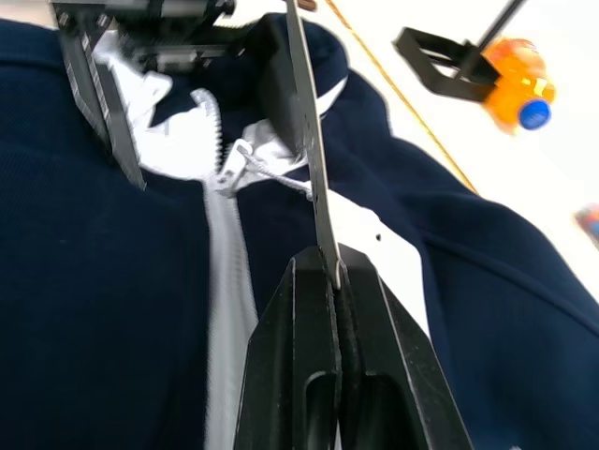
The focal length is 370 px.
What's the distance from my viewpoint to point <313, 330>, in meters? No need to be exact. 0.06
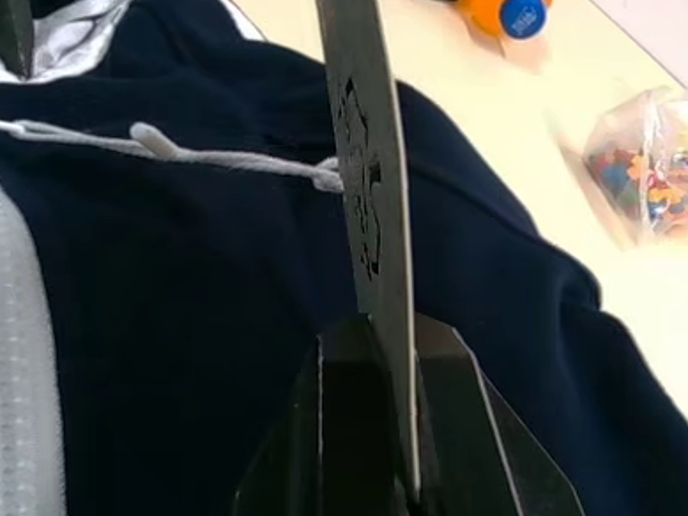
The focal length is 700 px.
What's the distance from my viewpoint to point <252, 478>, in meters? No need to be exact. 0.06
